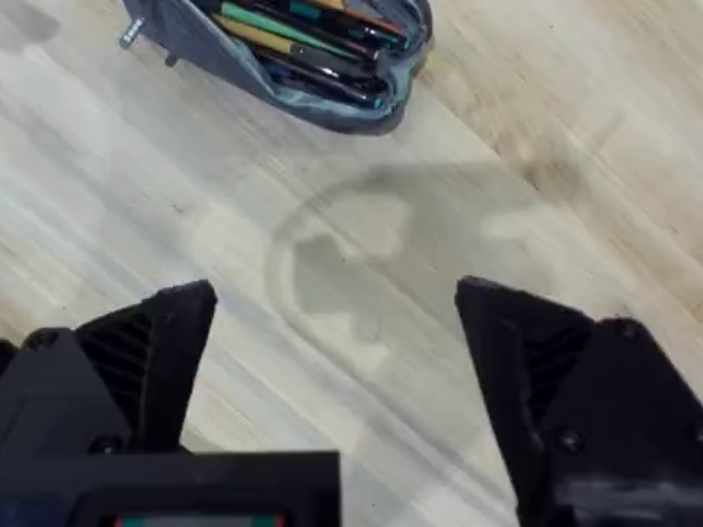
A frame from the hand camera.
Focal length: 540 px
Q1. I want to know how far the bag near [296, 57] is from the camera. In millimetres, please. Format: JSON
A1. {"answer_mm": 393}

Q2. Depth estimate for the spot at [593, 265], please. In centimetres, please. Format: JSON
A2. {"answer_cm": 45.8}

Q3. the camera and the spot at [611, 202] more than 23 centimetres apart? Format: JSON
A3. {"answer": true}

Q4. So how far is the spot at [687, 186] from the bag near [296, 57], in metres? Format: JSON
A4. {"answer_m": 0.331}

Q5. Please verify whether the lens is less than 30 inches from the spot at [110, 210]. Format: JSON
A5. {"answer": true}

